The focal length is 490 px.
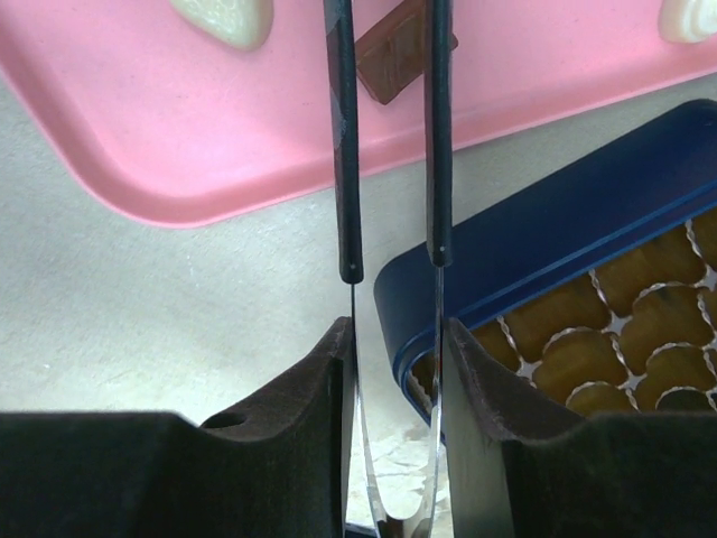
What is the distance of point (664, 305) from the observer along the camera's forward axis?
0.725ft

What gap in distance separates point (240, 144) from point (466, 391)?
137mm

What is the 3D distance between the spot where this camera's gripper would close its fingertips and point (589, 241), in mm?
80

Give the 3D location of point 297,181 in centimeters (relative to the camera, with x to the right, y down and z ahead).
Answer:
(-2.3, -3.4, 19.1)

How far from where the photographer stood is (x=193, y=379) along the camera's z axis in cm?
25.6

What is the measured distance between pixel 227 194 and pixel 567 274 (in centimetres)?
13.1

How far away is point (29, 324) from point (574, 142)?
25.0cm

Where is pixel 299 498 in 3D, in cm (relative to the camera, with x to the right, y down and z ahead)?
(-0.7, 2.9, 6.1)

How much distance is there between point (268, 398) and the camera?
86 mm

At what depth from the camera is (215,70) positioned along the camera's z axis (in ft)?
0.561

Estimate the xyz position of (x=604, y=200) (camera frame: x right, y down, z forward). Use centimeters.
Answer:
(9.6, -2.7, 18.2)

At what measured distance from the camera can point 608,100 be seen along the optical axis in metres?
0.180

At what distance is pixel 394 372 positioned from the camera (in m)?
0.184

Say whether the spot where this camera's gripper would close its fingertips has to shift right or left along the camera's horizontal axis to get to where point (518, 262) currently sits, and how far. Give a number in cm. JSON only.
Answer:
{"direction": "right", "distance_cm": 4.8}

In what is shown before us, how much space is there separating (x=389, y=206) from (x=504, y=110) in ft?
0.202

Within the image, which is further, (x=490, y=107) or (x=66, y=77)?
(x=490, y=107)

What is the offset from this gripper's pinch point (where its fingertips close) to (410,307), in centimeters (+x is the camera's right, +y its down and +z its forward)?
(0.8, -0.3, 4.2)

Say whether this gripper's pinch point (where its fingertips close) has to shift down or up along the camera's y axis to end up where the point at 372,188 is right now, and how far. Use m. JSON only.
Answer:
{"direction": "up", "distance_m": 0.051}

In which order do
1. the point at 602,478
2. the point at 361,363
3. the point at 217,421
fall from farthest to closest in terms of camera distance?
the point at 361,363
the point at 217,421
the point at 602,478

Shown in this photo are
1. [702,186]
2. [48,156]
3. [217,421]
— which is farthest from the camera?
[48,156]

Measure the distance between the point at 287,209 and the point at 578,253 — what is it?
0.383 feet

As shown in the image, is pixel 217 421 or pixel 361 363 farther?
pixel 361 363

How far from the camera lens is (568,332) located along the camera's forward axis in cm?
20.5

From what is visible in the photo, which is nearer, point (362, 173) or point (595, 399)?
point (362, 173)

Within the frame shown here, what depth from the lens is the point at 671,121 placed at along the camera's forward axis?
0.194m

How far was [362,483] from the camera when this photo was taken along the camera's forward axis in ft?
1.090

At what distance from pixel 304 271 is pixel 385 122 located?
0.078m
